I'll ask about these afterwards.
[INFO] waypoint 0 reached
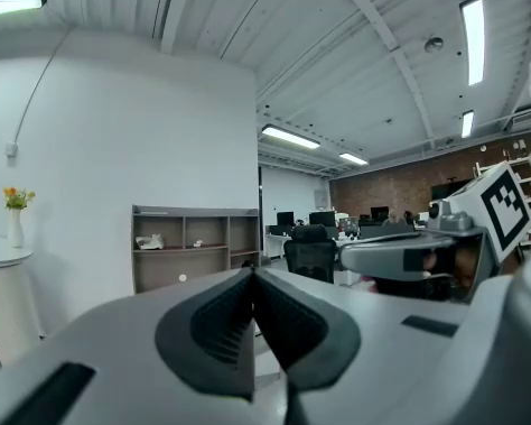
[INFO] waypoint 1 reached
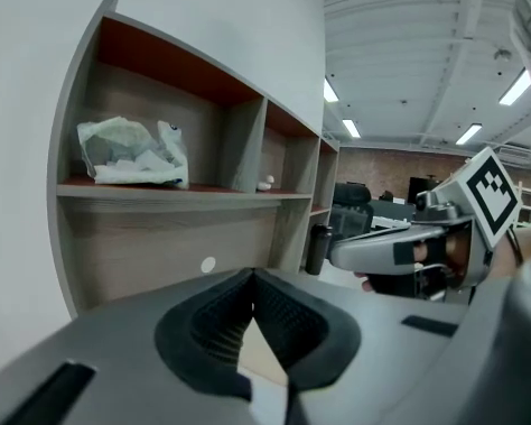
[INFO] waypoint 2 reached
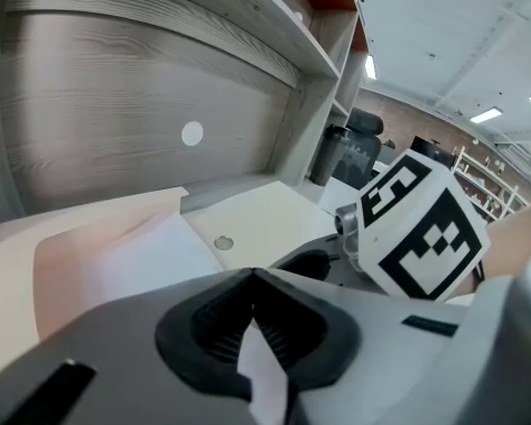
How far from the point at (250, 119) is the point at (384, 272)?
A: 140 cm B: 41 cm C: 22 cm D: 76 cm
B

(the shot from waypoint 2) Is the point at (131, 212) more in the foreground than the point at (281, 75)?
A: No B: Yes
B

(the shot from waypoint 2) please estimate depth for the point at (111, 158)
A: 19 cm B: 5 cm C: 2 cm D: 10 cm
A

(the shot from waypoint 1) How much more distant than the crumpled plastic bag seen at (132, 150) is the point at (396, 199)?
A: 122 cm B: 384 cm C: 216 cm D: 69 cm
B

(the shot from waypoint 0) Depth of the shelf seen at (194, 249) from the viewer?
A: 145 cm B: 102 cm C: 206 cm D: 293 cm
B

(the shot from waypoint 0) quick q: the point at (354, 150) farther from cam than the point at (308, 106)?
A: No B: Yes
B

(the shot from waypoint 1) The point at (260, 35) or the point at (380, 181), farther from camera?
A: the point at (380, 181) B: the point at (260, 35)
A

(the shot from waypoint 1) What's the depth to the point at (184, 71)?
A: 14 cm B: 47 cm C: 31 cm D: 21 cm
D

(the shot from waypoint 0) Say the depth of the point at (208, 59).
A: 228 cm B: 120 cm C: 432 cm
B

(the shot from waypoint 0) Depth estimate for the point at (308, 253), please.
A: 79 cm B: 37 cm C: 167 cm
C

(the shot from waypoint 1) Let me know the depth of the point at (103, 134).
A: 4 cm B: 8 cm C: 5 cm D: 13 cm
D

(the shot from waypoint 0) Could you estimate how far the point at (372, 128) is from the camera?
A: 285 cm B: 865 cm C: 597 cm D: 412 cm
A

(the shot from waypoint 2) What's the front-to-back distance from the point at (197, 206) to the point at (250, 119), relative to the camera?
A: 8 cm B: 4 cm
A

